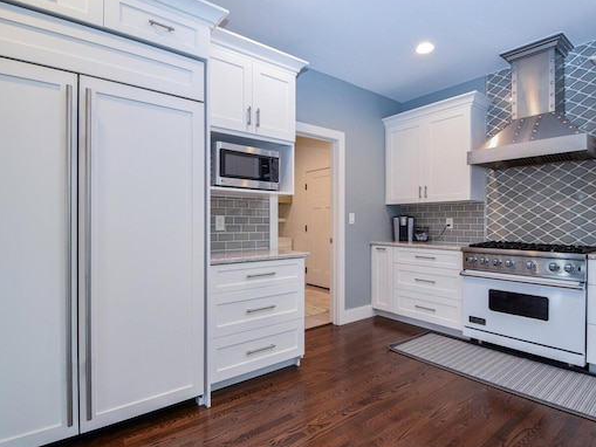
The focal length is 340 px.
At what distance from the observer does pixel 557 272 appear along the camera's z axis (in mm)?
2642

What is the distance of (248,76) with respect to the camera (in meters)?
2.52

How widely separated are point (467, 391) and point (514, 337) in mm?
889

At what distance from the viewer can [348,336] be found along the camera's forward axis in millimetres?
3415

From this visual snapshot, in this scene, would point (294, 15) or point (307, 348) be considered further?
point (307, 348)

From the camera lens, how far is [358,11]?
2.56 m

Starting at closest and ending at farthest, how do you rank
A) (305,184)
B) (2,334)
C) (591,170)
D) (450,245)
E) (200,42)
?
(2,334)
(200,42)
(591,170)
(450,245)
(305,184)

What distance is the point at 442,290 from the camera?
341cm

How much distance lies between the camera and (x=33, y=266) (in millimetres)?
1572

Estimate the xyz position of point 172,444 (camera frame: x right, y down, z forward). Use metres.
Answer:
(-0.64, 1.13, 1.77)

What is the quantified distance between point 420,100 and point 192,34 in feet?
10.5

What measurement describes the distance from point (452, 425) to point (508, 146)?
2.32 metres

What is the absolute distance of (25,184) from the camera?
155 centimetres

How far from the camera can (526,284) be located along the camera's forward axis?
2.81m

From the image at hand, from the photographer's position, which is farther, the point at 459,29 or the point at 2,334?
the point at 459,29

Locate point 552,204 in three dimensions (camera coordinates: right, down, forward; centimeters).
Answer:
(240, -18, 323)

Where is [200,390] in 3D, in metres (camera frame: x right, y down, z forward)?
(-0.59, 1.01, 2.09)

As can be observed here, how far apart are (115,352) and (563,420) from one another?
8.29ft

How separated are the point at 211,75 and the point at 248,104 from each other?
357mm

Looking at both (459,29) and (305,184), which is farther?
(305,184)

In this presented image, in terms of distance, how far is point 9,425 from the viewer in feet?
5.07

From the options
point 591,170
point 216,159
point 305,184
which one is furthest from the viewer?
point 305,184

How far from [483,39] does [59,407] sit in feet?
13.0
